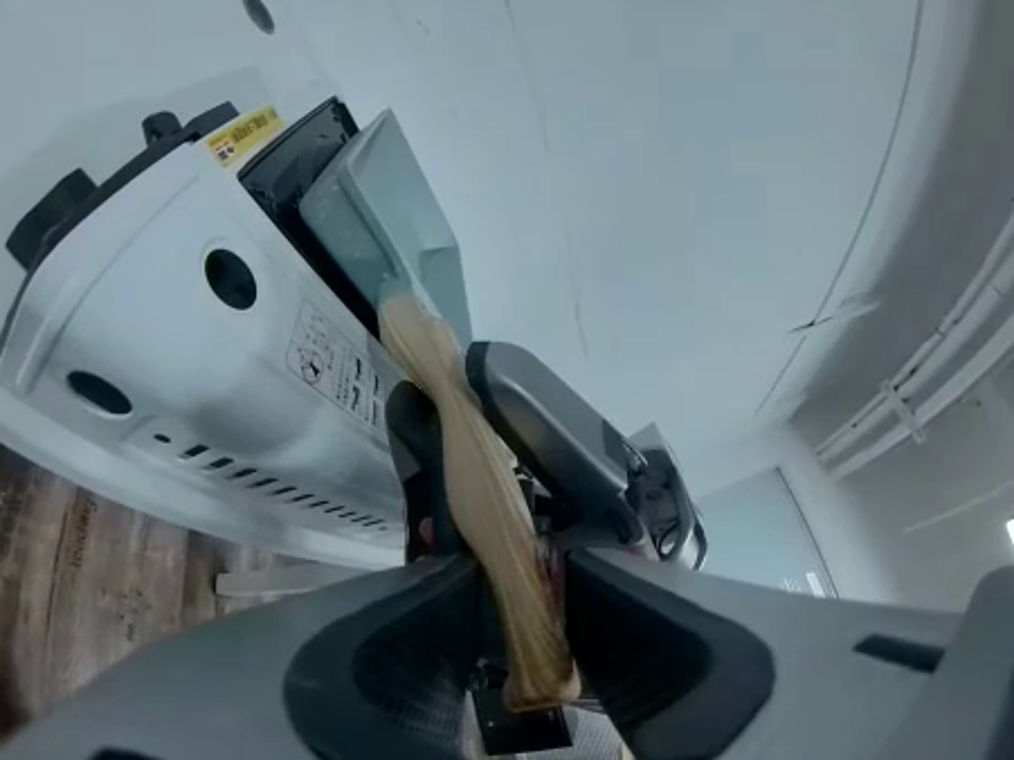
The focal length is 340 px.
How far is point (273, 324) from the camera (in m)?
0.11
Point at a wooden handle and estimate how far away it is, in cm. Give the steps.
Pixel: (486, 504)
Endpoints: (451, 507), (517, 484)
Apparent size = sqrt((517 - 451)**2 + (507 - 484)**2) = 70 px
Real size ~ 2.1 cm
Distance from the camera = focal length * real size / apparent size = 340 * 2.1 / 70 = 10.2 cm
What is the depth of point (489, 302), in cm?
82.3
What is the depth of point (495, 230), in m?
0.67
